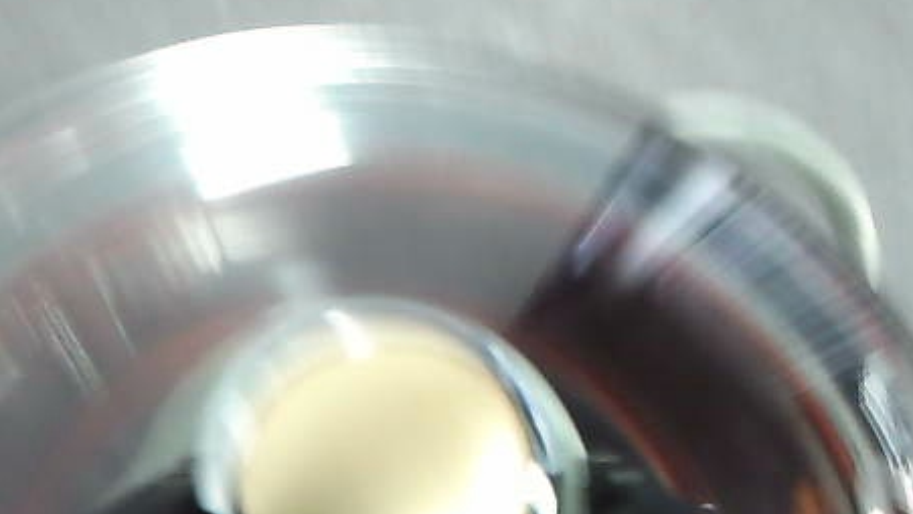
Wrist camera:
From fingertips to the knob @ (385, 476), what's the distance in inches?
0.4
